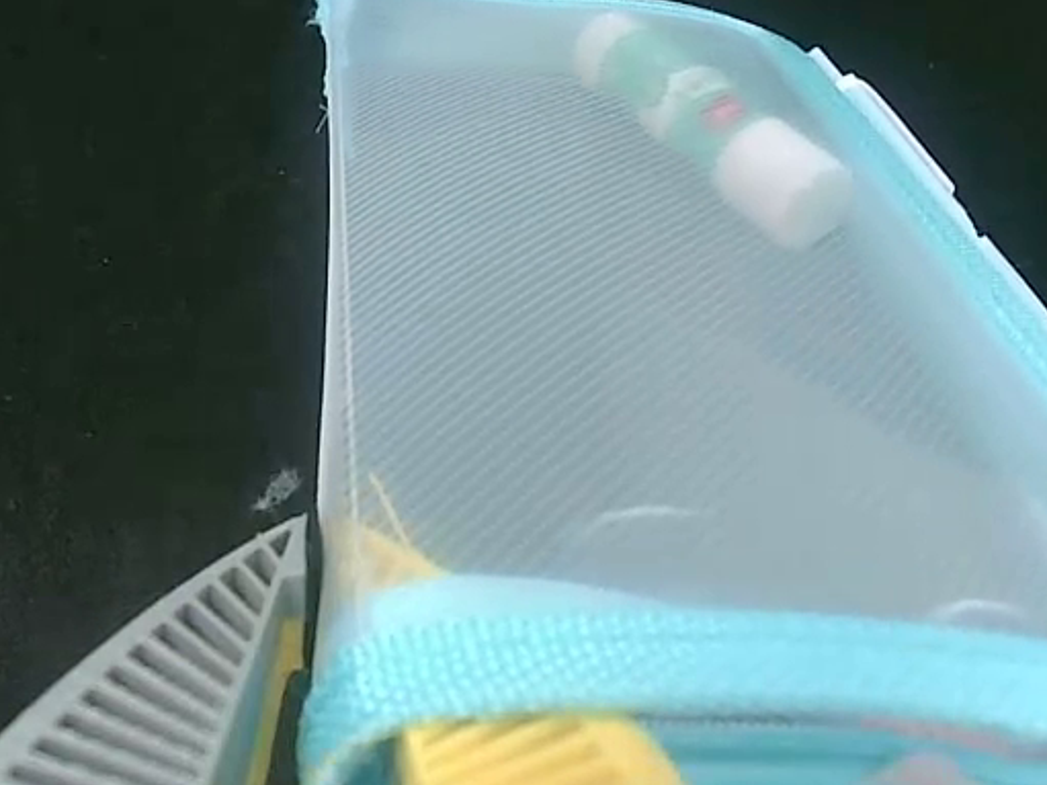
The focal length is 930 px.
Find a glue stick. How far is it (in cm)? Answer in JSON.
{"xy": [773, 175], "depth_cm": 22.4}
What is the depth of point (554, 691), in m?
0.100
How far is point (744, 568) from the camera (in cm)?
18.3
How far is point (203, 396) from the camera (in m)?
0.259
